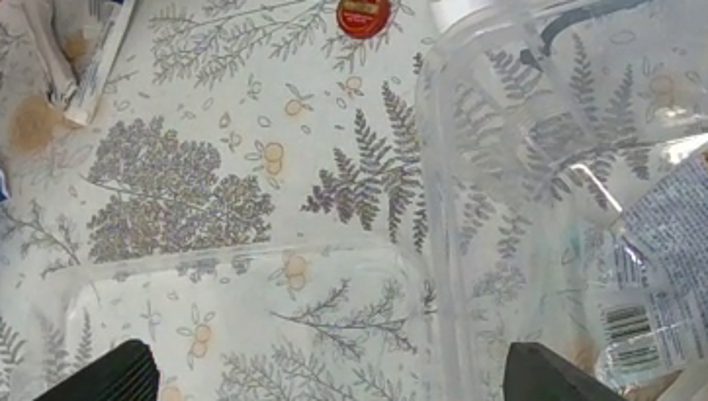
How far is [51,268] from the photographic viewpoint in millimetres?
473

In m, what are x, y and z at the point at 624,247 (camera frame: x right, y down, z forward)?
(0.099, 0.018, 0.313)

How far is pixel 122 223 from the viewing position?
1.498ft

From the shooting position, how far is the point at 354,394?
0.371 metres

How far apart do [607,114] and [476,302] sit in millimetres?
93

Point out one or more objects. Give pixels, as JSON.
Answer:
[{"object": "transparent plastic box", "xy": [442, 171]}, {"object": "clear lid", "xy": [280, 325]}]

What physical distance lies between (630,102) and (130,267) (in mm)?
263

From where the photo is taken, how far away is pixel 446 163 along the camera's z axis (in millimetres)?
375

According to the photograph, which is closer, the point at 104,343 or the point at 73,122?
the point at 104,343

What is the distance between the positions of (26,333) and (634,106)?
0.344 metres

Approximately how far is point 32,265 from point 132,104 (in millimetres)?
110

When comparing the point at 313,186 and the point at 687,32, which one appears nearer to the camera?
the point at 687,32

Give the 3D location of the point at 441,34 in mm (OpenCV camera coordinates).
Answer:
(39, -74, 387)

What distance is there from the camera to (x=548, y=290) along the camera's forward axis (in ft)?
1.125

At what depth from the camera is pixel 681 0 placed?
34.6 centimetres

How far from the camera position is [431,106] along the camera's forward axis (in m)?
0.385

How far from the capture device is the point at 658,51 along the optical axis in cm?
34.5

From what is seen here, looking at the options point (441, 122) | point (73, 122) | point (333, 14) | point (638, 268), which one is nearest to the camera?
point (638, 268)
